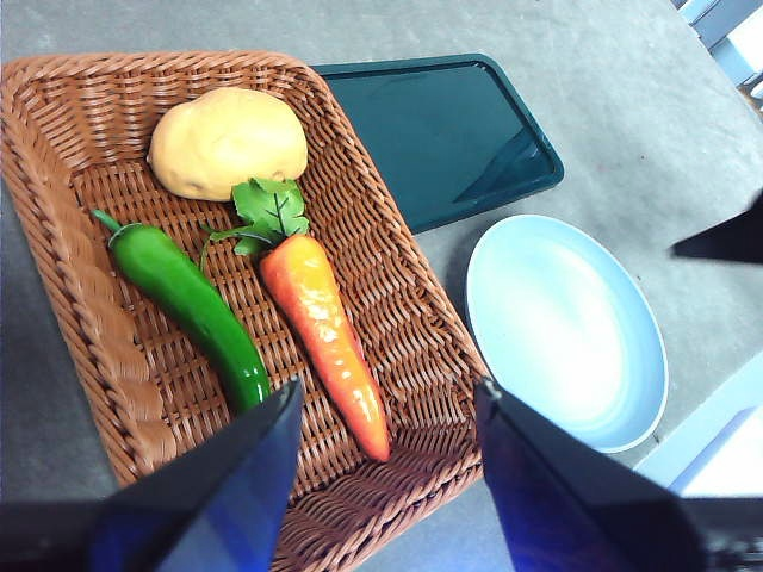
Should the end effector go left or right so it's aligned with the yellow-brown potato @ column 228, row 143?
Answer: left
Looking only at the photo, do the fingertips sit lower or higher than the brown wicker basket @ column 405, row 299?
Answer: lower
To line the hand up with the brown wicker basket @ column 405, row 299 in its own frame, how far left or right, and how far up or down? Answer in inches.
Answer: right 0.4 inches, down 2.1 inches
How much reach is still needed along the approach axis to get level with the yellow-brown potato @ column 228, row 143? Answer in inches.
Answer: 7.7 inches
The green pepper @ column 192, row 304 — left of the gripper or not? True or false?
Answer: true
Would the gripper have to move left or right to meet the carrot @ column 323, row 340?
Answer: left
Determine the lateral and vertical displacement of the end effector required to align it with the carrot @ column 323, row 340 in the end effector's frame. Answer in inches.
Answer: left 1.5 inches, down 2.5 inches
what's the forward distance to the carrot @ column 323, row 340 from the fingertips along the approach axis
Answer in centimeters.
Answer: 16.2 centimeters
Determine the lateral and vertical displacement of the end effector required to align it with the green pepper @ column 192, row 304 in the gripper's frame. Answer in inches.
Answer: left 4.0 inches, down 1.4 inches
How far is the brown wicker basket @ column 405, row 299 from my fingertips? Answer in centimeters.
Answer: 20.4 centimeters
